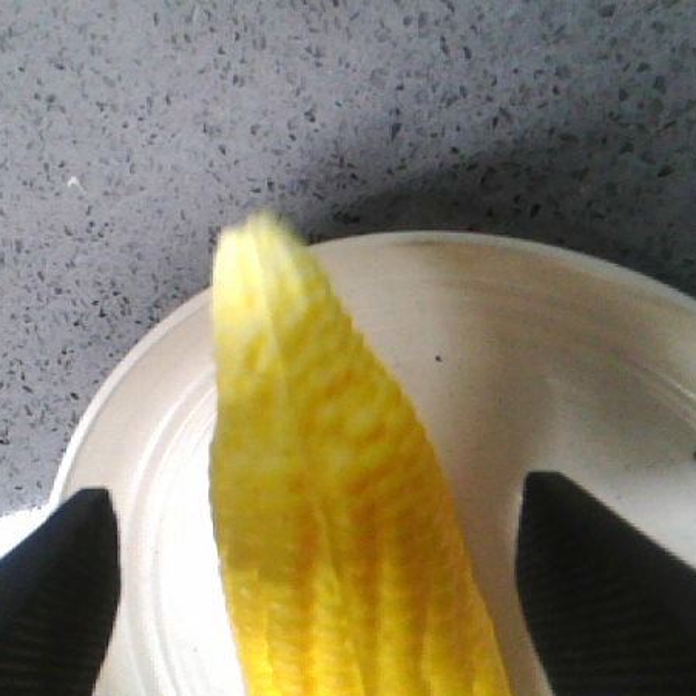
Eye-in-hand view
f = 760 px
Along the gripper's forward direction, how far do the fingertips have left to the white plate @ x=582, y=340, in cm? 4.0 cm
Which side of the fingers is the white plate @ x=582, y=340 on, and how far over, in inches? 2.1 in right
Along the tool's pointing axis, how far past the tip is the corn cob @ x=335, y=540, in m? 0.005 m
